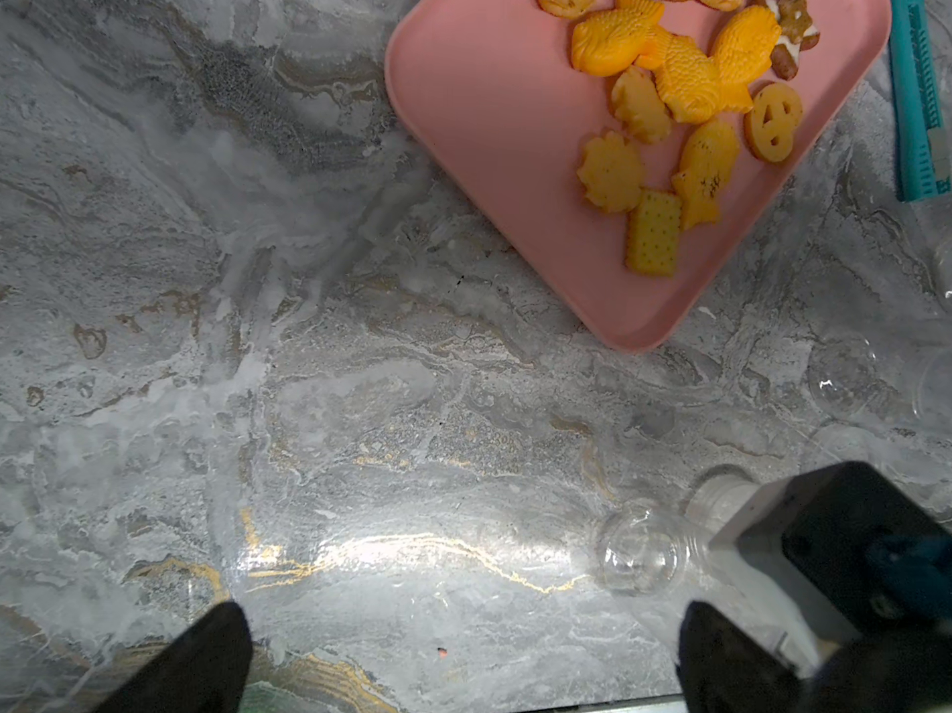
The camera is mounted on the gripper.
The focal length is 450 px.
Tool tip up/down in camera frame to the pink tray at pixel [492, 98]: up
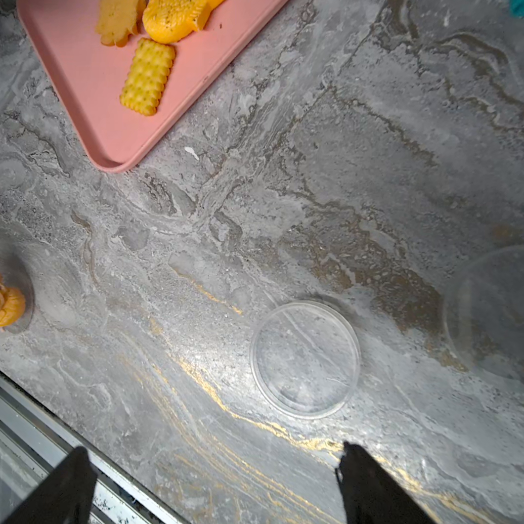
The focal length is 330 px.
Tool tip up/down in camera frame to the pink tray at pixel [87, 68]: up
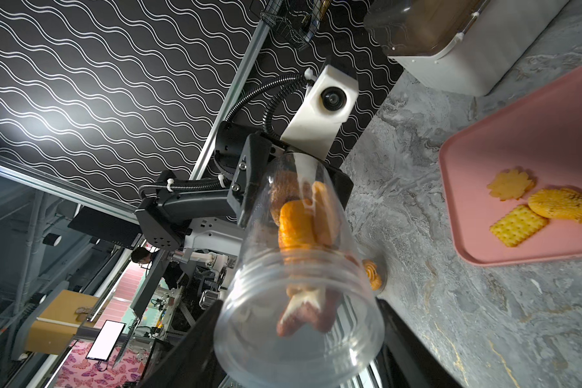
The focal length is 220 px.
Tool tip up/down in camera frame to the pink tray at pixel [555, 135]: up
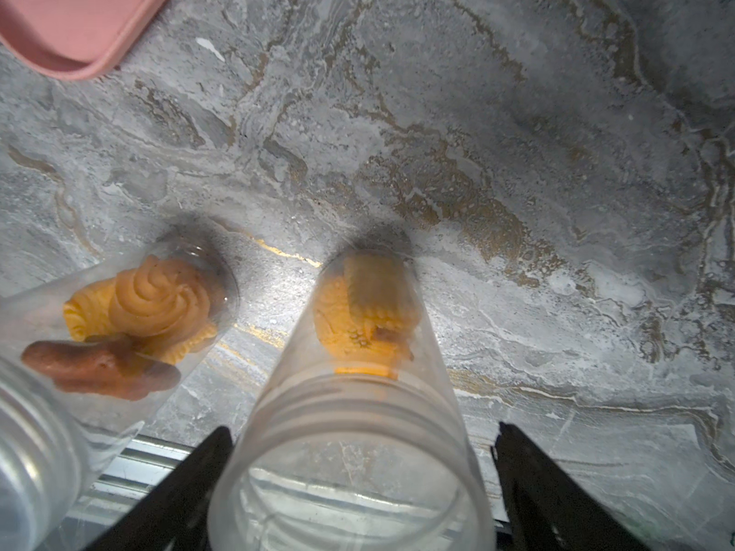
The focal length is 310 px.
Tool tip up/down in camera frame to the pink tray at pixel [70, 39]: up
